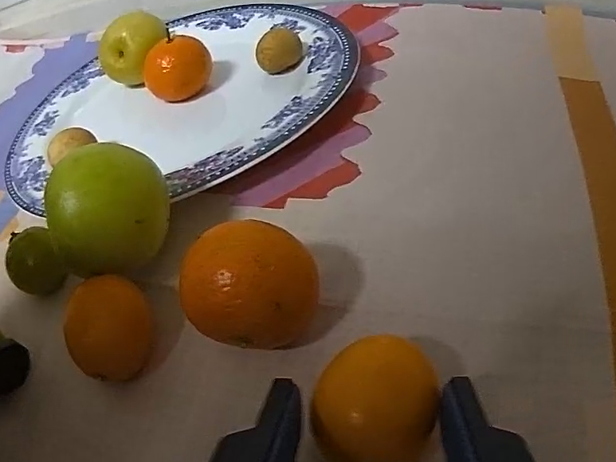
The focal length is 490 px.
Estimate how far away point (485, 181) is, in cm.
19.8
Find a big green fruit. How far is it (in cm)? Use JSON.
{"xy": [104, 194], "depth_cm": 14.2}
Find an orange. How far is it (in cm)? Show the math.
Pixel: (245, 280)
Edge pixels: (243, 345), (254, 220)
Size in pixels = √((254 − 243)² + (345 − 220)²) = 125 px
True size ≈ 3.6 cm
Depth = focal length × true size ÷ size in pixels = 490 × 3.6 ÷ 125 = 14.1 cm
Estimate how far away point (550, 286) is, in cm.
16.2
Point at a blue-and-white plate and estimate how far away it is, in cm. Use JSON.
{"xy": [250, 111], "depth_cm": 24.2}
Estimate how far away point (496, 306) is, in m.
0.159
